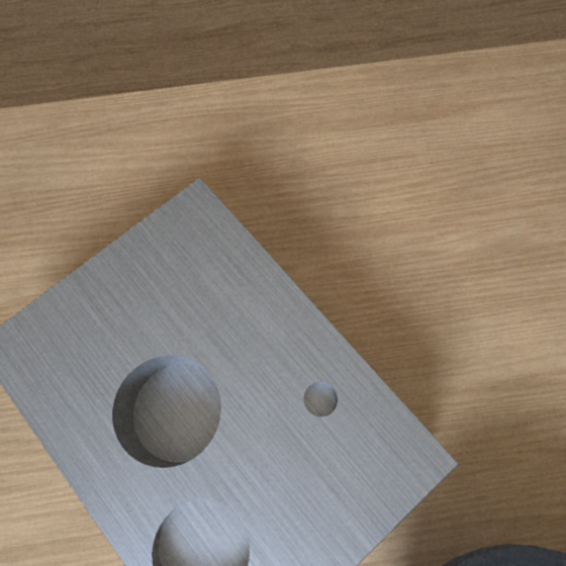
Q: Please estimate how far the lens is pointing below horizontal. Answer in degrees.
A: 74 degrees
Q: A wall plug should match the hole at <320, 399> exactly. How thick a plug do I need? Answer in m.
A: 0.016 meters
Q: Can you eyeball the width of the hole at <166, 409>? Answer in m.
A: 0.050 meters
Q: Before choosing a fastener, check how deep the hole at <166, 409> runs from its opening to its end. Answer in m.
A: 0.033 meters
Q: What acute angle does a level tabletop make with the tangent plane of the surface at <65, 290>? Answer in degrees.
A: 0 degrees
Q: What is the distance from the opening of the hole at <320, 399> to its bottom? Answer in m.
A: 0.010 meters
